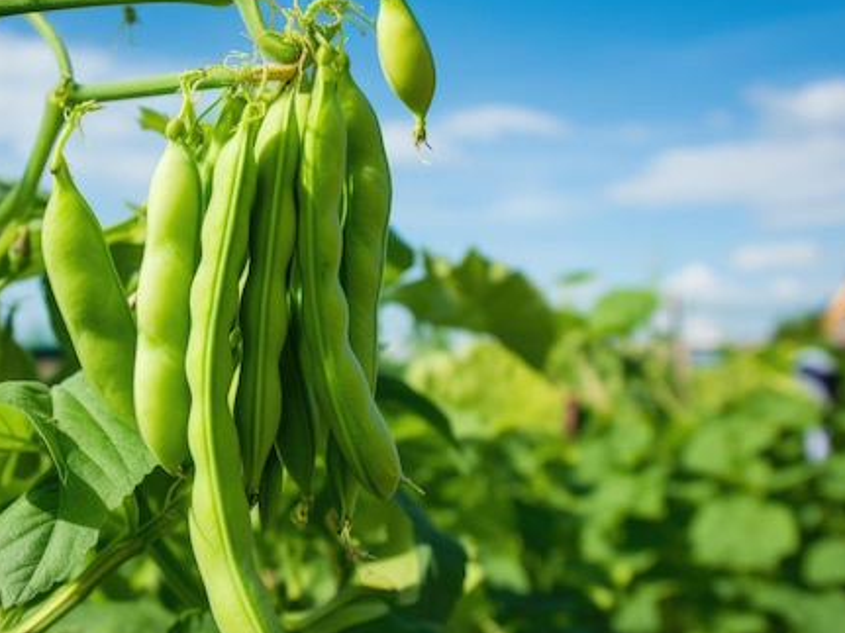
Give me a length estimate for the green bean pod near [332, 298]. 10.0 cm
